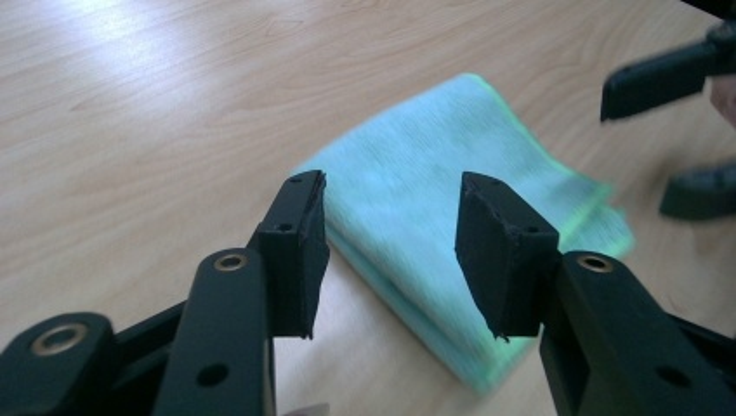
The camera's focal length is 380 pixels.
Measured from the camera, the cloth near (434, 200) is 17.4 cm away.
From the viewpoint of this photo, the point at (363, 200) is 16.9 cm away.
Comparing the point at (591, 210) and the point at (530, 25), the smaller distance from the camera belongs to the point at (591, 210).
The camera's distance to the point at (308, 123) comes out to 21.5 cm.
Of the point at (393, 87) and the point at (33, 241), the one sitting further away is the point at (393, 87).
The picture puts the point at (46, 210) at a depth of 16.8 cm.
